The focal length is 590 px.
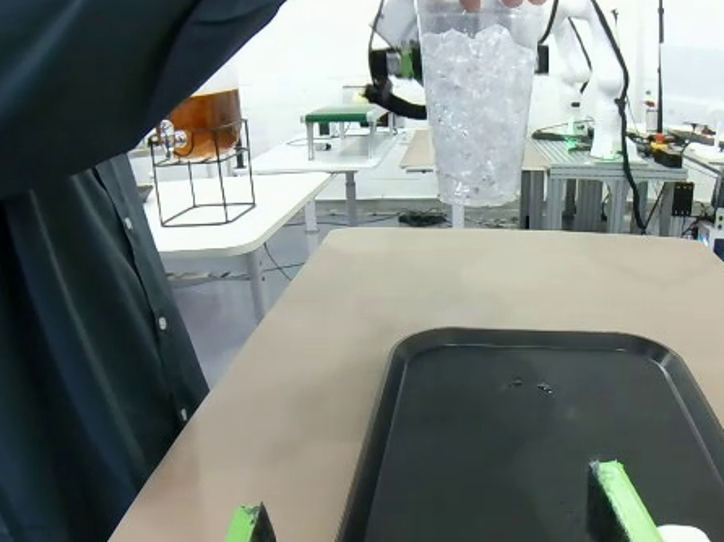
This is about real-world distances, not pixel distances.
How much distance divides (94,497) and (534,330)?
0.42 meters

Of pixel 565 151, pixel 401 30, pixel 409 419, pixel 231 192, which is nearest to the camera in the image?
pixel 409 419

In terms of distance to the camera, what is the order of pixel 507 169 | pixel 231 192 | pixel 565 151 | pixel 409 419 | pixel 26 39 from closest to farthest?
pixel 26 39, pixel 409 419, pixel 507 169, pixel 231 192, pixel 565 151

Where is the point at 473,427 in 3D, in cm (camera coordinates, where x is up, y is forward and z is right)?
(-11.7, 42.4, 8.3)

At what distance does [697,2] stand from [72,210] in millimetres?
3830

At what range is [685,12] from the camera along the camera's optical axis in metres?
3.03

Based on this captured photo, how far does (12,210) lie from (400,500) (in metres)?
0.32

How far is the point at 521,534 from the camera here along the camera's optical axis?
318 mm

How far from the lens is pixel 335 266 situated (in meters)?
0.76

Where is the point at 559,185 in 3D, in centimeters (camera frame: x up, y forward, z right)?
(38.9, 250.6, 87.1)

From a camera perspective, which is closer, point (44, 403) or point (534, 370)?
point (44, 403)

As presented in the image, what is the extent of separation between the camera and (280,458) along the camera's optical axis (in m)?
0.41

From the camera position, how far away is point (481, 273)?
2.350ft

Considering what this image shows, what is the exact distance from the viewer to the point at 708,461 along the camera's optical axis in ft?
1.16

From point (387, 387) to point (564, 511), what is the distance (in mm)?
180

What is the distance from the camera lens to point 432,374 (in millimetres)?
501

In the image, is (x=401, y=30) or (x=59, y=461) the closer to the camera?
(x=59, y=461)

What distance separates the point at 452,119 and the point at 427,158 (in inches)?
72.36

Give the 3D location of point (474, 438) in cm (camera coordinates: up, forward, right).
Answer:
(-12.3, 41.2, 8.2)

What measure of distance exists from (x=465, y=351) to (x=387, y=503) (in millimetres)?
210

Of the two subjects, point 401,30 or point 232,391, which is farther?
point 401,30

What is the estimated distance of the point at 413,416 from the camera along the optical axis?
1.458ft

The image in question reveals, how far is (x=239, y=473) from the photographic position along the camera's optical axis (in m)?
0.39
